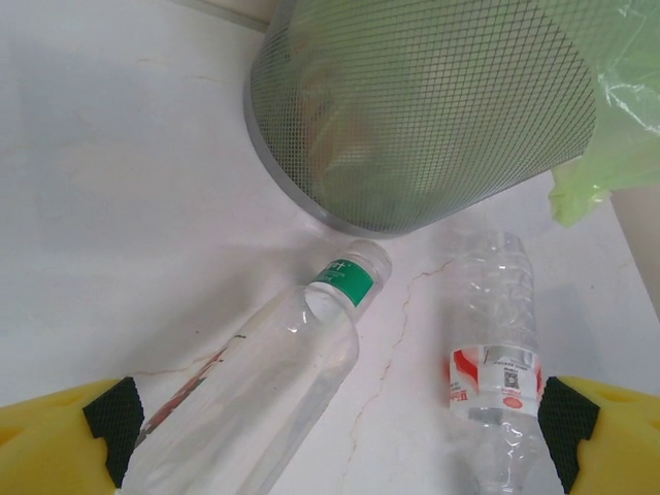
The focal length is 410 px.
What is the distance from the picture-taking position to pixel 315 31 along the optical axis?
0.787ft

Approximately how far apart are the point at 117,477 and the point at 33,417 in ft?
0.081

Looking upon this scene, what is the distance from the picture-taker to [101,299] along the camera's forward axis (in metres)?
0.227

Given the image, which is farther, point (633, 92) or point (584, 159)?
point (584, 159)

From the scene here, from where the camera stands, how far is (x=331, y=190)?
29.2 cm

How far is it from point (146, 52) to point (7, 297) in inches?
7.75

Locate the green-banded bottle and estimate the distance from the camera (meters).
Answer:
[299,370], 0.209 meters

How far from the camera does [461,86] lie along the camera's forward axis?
0.190 metres

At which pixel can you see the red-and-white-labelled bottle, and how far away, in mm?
(495, 351), 301 mm

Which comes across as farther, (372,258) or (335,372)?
(372,258)

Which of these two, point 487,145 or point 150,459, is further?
point 487,145

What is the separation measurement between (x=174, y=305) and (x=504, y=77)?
215 mm

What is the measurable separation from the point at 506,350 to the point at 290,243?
7.05 inches

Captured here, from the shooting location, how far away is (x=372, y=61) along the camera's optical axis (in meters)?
0.206

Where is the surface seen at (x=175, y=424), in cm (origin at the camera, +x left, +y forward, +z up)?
(6.7, 17.3, -7.6)

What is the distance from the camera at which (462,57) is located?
0.179 metres

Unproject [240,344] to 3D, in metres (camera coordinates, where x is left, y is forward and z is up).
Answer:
(0.045, 0.205, -0.050)

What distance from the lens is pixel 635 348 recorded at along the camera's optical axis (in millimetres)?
516

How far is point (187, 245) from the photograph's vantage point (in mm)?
263
